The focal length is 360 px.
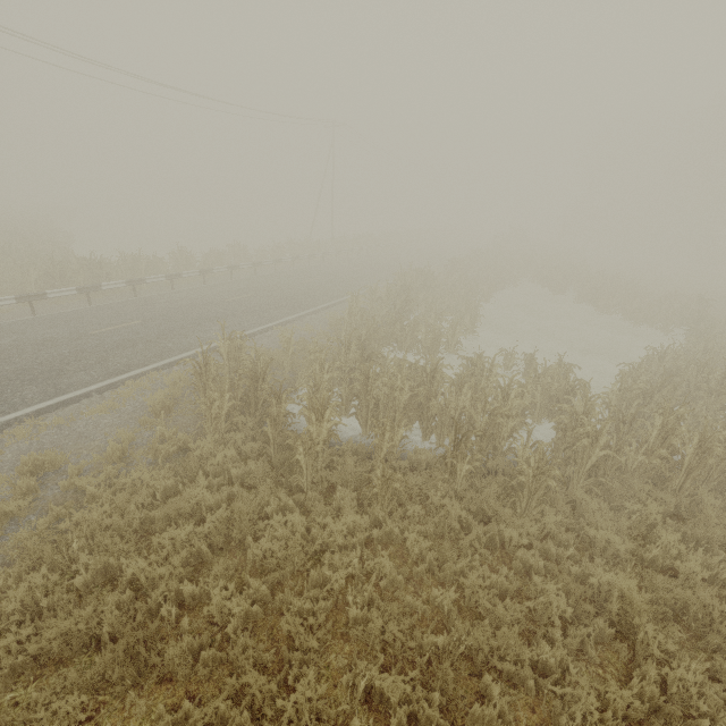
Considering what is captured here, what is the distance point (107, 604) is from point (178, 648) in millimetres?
1240

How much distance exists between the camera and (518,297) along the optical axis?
26.7 m

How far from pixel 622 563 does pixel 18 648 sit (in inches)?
327

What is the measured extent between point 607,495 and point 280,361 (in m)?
8.81

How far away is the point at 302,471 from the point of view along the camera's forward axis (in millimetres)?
6727

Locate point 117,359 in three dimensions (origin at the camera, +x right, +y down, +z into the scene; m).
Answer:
(-7.31, -0.12, 10.80)

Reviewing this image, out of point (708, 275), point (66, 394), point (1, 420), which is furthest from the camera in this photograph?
point (708, 275)

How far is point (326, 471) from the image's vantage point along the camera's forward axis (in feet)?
23.1

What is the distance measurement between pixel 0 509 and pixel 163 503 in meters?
2.25

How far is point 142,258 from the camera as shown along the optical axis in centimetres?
1850

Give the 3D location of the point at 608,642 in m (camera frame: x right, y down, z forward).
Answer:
(3.31, 3.77, 4.90)

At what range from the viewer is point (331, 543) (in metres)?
5.62

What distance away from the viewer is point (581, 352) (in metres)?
17.2

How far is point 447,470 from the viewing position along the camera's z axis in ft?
22.3

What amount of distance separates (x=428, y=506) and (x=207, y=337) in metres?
9.85

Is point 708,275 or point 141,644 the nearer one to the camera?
point 141,644

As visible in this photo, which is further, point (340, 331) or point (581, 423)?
point (340, 331)

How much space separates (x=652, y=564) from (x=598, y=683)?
2535 mm

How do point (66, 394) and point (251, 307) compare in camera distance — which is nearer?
point (66, 394)

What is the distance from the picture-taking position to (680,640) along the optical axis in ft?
16.2

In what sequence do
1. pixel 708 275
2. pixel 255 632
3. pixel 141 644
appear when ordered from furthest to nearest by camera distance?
1. pixel 708 275
2. pixel 255 632
3. pixel 141 644
